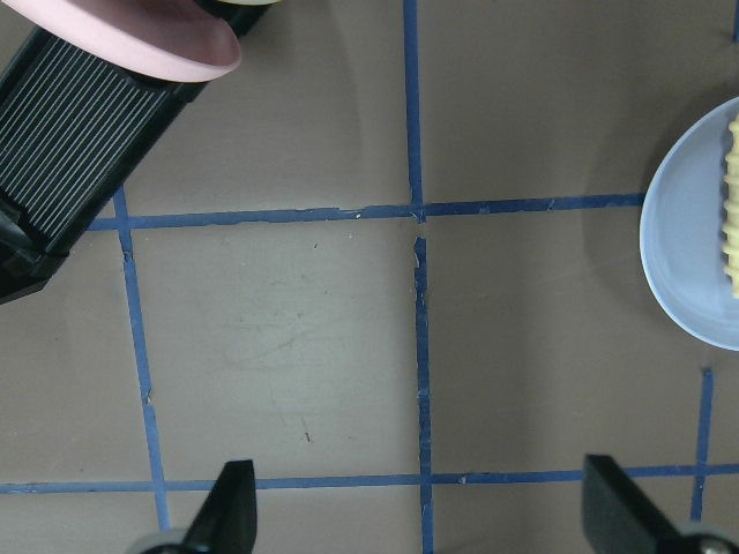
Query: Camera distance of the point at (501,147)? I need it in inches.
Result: It's roughly 17 in from the lens.
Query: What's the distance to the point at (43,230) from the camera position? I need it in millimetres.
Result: Somewhere near 419 mm.
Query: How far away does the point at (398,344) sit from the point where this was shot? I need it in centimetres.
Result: I'd estimate 46 cm.
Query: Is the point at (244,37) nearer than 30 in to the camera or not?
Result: Yes.
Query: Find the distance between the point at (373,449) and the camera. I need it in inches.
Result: 19 in or so.
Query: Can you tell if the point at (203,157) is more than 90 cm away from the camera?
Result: No.
